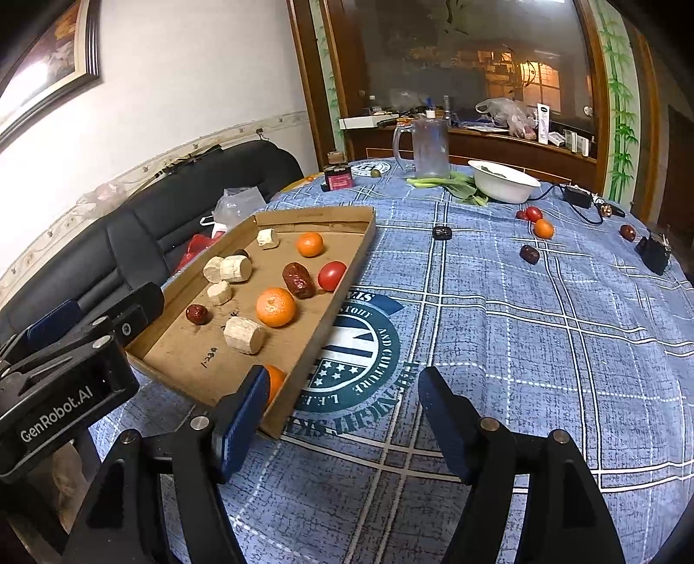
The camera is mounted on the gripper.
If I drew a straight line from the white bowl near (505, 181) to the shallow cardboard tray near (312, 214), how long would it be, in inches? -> roughly 13.1 inches
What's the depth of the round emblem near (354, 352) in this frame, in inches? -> roughly 8.4 inches
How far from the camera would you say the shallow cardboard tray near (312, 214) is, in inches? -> roughly 14.8 inches
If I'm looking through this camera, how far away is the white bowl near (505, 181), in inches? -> roughly 14.2 inches
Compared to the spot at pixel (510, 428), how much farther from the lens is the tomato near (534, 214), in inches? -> roughly 7.6 inches
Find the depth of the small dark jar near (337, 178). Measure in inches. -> roughly 20.1 inches
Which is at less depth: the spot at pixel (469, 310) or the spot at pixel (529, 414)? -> the spot at pixel (529, 414)
